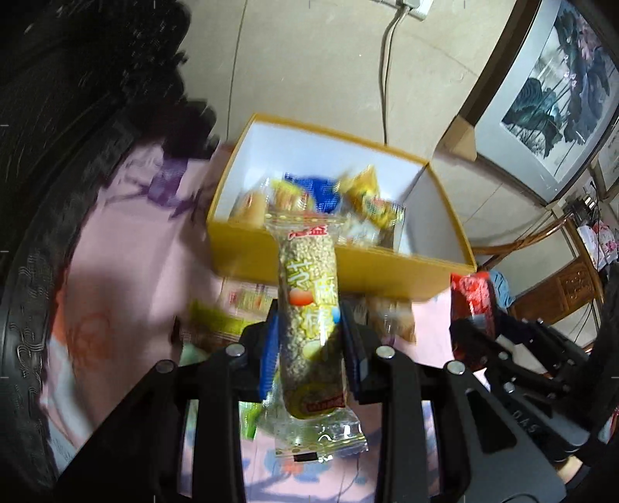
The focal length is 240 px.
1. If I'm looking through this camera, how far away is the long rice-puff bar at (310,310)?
10.3 centimeters
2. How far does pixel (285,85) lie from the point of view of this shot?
36.7 centimeters
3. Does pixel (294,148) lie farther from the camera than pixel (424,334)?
Yes
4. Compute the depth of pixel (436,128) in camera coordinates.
43.3 centimeters
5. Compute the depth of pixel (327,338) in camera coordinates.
10.0 centimeters
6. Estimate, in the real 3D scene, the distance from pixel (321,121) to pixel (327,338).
44.8 centimeters
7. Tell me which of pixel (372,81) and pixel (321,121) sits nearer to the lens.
Pixel (372,81)
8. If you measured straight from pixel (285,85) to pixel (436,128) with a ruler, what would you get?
34.0 centimeters
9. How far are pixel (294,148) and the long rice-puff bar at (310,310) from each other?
33.5 centimeters
